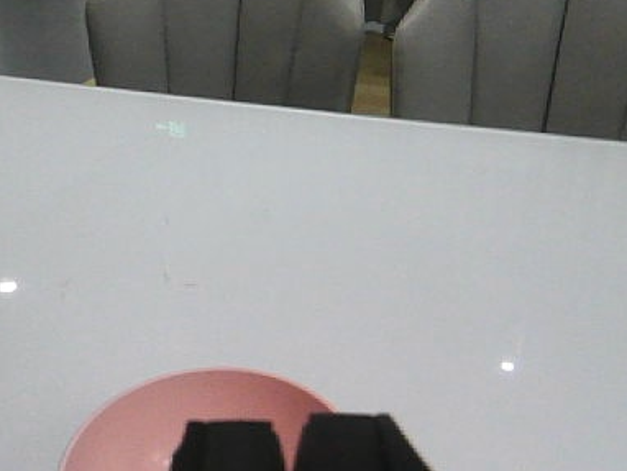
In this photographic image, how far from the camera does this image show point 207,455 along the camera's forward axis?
100 mm

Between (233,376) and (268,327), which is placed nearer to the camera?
(233,376)

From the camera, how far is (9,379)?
492 millimetres

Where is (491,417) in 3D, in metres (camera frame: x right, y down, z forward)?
(0.105, 0.107, 0.480)

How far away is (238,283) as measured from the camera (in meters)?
0.601

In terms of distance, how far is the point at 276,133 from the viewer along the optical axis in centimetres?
86.7

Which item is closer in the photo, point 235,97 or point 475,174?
point 475,174

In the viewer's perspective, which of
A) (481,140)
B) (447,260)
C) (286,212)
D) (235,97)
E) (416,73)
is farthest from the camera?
(235,97)

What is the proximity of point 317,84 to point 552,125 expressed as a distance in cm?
37.4

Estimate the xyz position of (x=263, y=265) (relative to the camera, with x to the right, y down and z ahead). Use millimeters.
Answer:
(-39, 23, 626)

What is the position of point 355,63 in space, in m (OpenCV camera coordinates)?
(0.065, -0.268, 1.274)

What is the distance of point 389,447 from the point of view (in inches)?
4.12

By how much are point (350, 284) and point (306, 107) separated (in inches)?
31.04

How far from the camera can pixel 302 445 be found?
10.9 cm

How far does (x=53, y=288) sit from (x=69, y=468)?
24.3 centimetres

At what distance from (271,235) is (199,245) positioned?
0.061m

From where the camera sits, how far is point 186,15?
4.602 ft

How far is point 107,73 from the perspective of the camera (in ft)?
4.532

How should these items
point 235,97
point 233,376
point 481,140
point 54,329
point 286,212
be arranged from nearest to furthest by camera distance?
point 233,376 < point 54,329 < point 286,212 < point 481,140 < point 235,97

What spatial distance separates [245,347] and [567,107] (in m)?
0.904

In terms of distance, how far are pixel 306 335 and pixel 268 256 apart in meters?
0.109

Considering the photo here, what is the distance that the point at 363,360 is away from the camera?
524mm

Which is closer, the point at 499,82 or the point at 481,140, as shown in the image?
the point at 481,140
